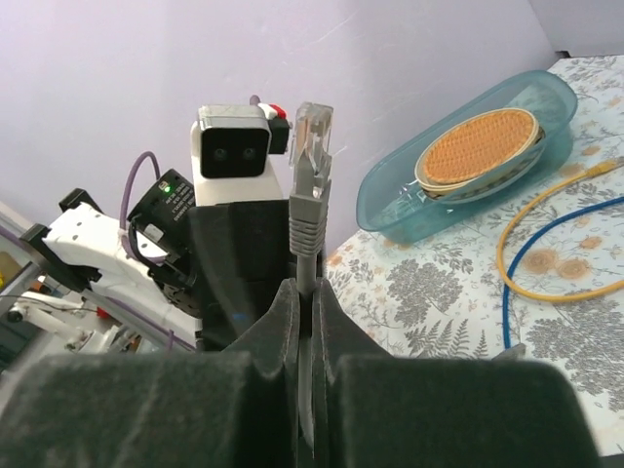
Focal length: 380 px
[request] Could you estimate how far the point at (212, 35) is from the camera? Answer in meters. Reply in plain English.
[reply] The estimated depth of the point at (212, 35) from the camera is 0.680 meters.
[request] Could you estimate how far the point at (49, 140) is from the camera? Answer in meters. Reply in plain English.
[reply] The estimated depth of the point at (49, 140) from the camera is 0.699 meters.
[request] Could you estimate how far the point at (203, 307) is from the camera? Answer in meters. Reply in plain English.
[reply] The estimated depth of the point at (203, 307) from the camera is 0.230 meters.
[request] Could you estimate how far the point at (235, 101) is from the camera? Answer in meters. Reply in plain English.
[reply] The estimated depth of the point at (235, 101) from the camera is 0.725 meters.
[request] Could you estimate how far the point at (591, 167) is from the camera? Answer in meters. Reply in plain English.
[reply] The estimated depth of the point at (591, 167) from the camera is 0.489 meters.
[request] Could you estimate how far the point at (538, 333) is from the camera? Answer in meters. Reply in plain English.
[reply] The estimated depth of the point at (538, 333) from the camera is 0.394 meters.
